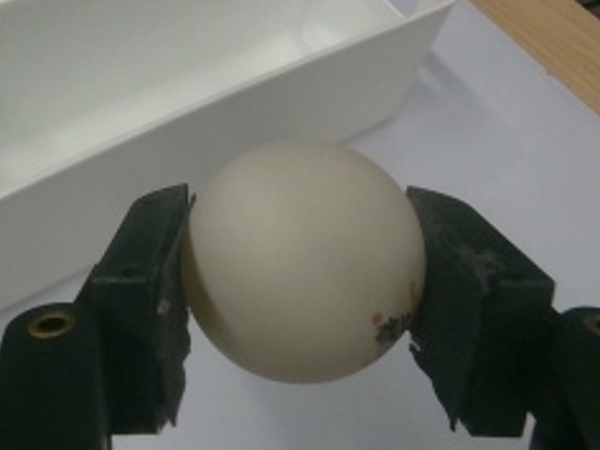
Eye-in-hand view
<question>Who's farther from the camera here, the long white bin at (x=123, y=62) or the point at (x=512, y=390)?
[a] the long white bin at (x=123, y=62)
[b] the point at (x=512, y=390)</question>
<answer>[a] the long white bin at (x=123, y=62)</answer>
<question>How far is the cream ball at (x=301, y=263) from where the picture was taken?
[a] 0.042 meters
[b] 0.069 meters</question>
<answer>[b] 0.069 meters</answer>
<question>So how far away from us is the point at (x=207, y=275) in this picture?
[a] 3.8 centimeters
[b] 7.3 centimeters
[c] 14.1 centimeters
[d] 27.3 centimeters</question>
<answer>[b] 7.3 centimeters</answer>
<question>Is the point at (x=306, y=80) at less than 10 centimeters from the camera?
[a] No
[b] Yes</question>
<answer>[a] No</answer>
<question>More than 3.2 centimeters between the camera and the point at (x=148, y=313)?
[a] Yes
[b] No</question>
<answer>[a] Yes</answer>
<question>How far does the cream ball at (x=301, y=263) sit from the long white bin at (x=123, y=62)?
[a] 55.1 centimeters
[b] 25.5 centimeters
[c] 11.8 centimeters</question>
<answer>[b] 25.5 centimeters</answer>
